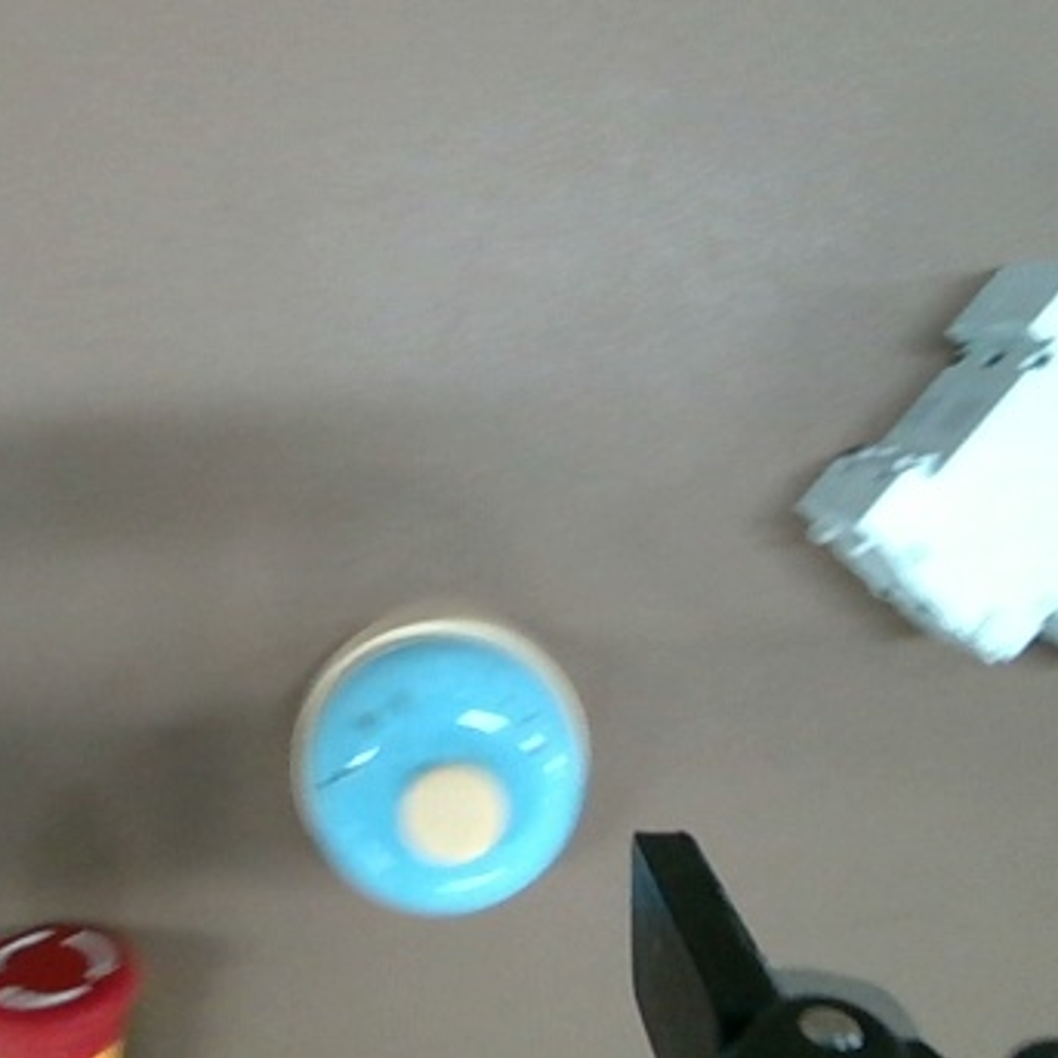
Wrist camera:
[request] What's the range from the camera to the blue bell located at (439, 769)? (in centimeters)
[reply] The depth is 23.5 cm.
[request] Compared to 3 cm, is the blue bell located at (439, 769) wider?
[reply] yes
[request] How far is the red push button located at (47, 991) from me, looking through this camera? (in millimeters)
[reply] The camera is 253 mm from the red push button located at (47, 991).
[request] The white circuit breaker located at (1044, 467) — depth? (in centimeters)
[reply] It's 23.7 cm away.
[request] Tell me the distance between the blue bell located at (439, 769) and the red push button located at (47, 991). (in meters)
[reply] Roughly 0.099 m in a straight line.
